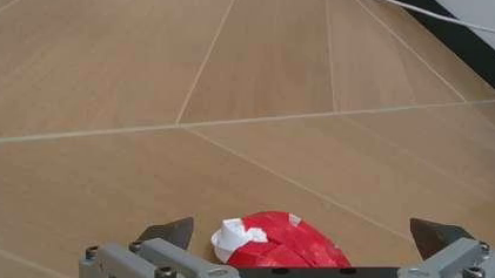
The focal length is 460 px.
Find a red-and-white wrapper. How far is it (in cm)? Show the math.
Location: (271, 242)
Endpoints: (213, 239), (330, 239)
Apparent size = 330 − 213 = 117 px
Real size ≈ 6.6 cm
Depth = focal length × real size ÷ apparent size = 460 × 6.6 ÷ 117 = 25.9 cm
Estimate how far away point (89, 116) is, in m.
0.285
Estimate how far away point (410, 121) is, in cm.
58.1
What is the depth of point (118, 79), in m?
0.328
